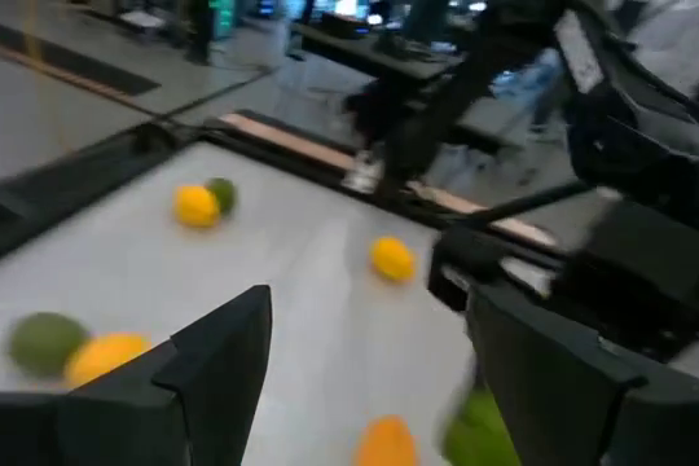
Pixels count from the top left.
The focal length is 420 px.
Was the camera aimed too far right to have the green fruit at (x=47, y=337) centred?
yes
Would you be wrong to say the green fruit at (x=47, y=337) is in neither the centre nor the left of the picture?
yes
